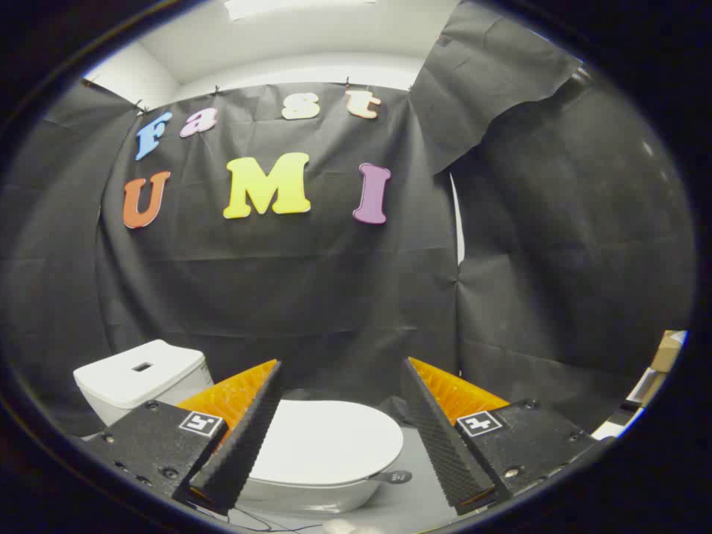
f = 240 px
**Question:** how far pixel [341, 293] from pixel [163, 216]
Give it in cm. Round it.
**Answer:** Looks like 101 cm.

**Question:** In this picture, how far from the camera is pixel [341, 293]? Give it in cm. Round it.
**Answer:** Estimated at 105 cm.

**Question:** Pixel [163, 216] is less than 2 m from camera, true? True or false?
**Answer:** true

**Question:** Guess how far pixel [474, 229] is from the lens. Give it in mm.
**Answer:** The depth is 907 mm.

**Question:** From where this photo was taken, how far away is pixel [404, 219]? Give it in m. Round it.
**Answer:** It's roughly 1.07 m from the lens.

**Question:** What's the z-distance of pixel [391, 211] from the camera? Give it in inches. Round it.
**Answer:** It's about 42 in away.

